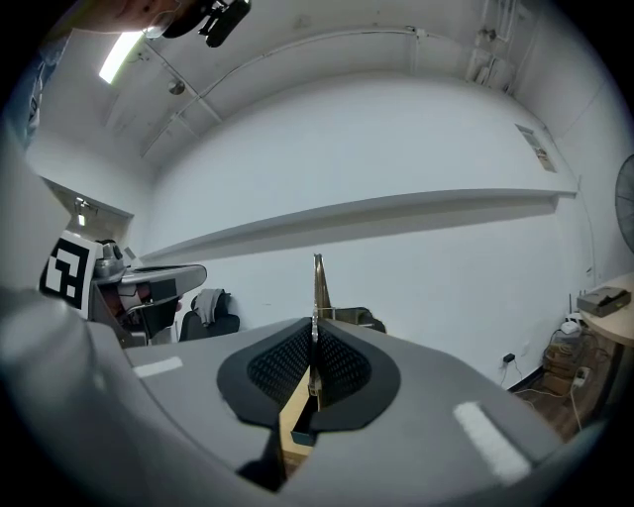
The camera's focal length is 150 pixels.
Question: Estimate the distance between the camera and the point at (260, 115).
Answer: 119.2 cm

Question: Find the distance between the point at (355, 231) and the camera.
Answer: 86.5 cm

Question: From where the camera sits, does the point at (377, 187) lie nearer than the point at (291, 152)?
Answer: yes

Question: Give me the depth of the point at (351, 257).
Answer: 84.0 cm

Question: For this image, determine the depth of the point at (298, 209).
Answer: 80.1 cm

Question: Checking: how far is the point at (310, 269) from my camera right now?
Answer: 88.3 cm

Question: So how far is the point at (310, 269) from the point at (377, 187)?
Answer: 59.6 cm

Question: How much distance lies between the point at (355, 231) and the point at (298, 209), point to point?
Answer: 35.1 cm

